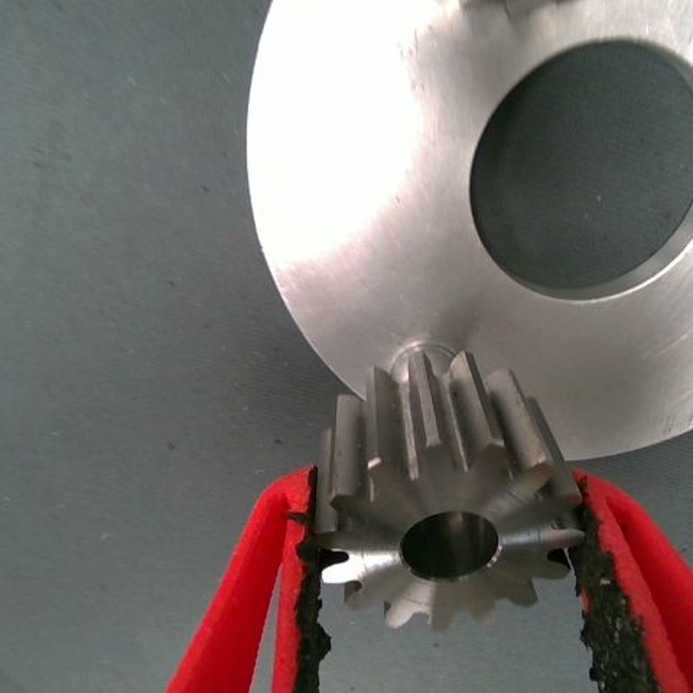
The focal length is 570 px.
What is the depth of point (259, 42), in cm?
11.0
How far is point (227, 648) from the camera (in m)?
0.063
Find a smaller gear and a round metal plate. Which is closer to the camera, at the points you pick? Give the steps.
Smaller gear: at (448, 497), depth ≈ 8.0 cm
Round metal plate: at (377, 93), depth ≈ 10.8 cm
Compare the depths: 8.0 < 10.8
Answer: smaller gear
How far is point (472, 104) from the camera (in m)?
0.110
